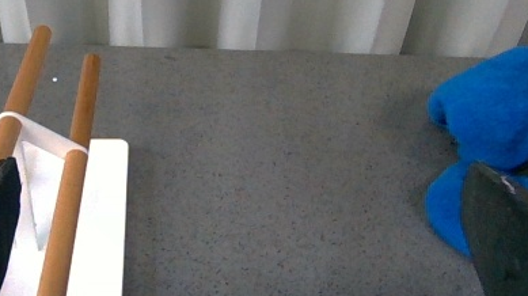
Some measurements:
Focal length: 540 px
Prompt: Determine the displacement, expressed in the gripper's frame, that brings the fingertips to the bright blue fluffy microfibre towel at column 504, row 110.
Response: Right 9.6 in, down 6.8 in and forward 10.7 in.

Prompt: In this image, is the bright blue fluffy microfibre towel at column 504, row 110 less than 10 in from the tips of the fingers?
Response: No.

